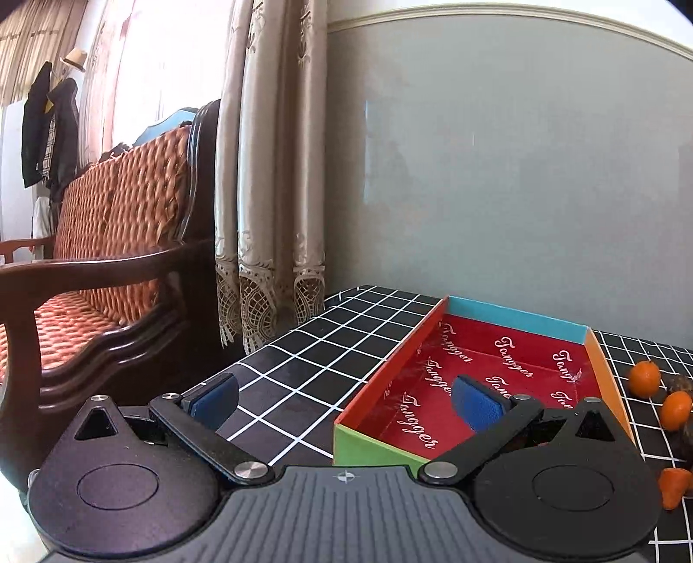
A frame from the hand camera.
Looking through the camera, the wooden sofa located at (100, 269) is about 41 cm away.
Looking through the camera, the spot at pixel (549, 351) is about 30 cm away.
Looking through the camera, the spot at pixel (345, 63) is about 52 cm away.
